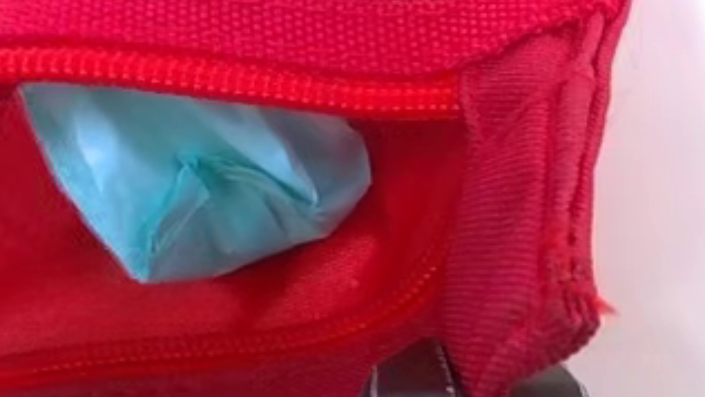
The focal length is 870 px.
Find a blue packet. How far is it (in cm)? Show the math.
Location: (199, 179)
Edge pixels: (55, 176), (350, 211)
Apparent size = sqrt((350 - 55)^2 + (211 - 176)^2) = 297 px
Real size: about 3.9 cm
Distance from the camera = focal length * real size / apparent size = 870 * 3.9 / 297 = 11.4 cm
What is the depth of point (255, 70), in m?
0.097
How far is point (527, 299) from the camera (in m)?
0.078
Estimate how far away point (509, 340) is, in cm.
7.7
